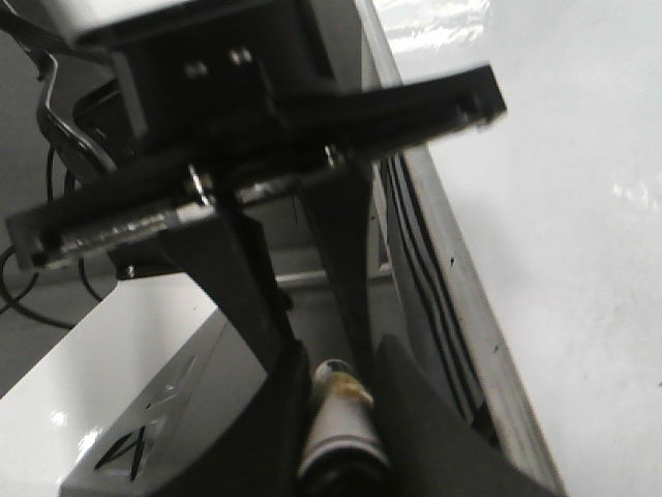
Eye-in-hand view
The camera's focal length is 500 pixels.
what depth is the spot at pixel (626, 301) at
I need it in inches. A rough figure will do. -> 9 inches.
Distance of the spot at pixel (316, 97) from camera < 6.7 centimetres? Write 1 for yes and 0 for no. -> 0
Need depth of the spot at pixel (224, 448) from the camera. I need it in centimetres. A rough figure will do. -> 7 centimetres.
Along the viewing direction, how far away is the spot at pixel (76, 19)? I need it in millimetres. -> 117 millimetres.
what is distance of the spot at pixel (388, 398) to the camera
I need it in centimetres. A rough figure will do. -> 8 centimetres.
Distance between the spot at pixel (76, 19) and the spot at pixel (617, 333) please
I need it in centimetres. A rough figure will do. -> 23 centimetres.
